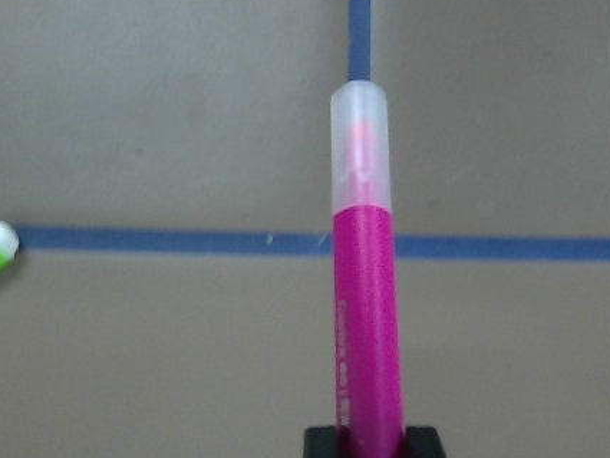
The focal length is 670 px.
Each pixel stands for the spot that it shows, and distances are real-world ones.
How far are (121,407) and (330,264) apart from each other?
0.099 meters

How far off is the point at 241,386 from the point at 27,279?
97 mm

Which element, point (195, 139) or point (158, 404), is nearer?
point (158, 404)

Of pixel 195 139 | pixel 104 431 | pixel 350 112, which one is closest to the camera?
pixel 350 112

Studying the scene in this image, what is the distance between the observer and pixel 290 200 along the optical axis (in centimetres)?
27.8

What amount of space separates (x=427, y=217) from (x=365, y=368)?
13.7 cm

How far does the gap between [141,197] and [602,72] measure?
20.5 centimetres

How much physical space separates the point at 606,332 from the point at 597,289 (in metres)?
0.017

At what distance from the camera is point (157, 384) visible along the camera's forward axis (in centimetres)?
26.3

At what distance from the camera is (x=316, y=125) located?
0.284 meters

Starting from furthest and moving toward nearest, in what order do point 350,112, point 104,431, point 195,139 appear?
1. point 195,139
2. point 104,431
3. point 350,112

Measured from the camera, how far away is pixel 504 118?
0.284 m

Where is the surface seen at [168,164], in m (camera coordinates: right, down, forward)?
(-0.057, -0.027, 0.282)

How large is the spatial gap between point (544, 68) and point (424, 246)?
96mm

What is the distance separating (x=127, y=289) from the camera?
0.271 m

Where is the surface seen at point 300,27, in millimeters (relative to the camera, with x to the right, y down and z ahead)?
(-2, -88, 294)

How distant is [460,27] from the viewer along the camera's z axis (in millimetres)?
293

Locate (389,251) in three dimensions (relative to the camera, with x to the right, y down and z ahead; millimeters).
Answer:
(21, 6, 163)

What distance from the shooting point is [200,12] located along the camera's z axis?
0.297m

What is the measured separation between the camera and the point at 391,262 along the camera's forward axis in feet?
0.530

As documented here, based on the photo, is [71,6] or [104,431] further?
[71,6]

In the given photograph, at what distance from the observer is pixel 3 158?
0.284 m
